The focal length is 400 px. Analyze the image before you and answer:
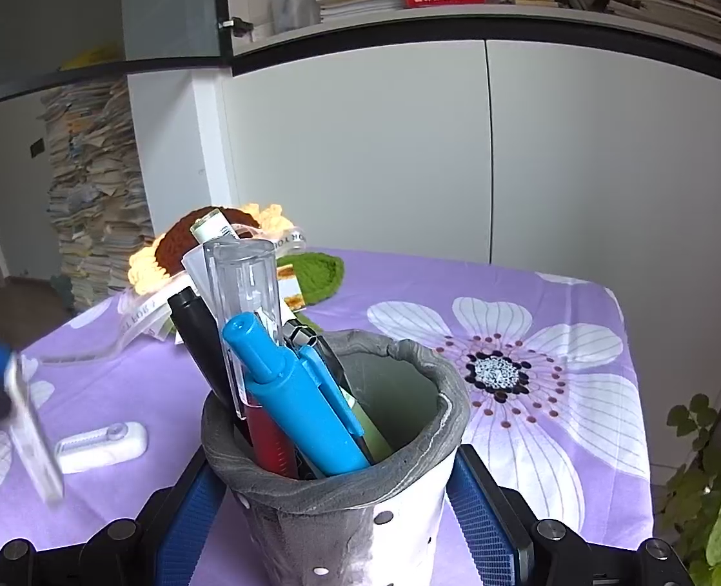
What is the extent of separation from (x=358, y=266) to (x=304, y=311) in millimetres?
121

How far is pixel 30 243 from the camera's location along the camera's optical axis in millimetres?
2123

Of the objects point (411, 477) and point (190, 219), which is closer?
point (411, 477)

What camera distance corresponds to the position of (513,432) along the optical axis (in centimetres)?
21.0

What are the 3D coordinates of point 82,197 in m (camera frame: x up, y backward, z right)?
(0.374, -1.127, -0.962)

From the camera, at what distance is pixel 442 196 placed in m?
0.641

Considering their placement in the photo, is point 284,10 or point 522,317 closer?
point 522,317

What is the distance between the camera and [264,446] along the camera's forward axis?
80 millimetres

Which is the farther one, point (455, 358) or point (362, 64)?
point (362, 64)

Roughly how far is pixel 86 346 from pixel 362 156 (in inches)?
20.63

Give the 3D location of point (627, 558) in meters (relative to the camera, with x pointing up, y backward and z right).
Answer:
(-0.055, -0.058, 0.061)

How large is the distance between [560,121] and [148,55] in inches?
26.82

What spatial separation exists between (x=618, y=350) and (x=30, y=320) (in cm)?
259.2

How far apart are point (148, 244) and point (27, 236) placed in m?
2.080

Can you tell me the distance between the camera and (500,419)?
0.724ft

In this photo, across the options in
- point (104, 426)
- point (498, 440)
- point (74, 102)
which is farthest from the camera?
point (74, 102)

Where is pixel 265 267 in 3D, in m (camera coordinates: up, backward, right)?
(0.004, -0.064, -0.016)

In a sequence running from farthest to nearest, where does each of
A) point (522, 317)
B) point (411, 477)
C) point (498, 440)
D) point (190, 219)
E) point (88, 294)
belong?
1. point (88, 294)
2. point (190, 219)
3. point (522, 317)
4. point (498, 440)
5. point (411, 477)

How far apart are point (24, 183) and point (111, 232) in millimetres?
1661

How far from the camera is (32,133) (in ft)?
5.338

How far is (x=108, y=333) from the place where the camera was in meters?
0.362

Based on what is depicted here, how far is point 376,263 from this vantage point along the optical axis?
47.0 centimetres

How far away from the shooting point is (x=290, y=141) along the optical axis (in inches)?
28.01
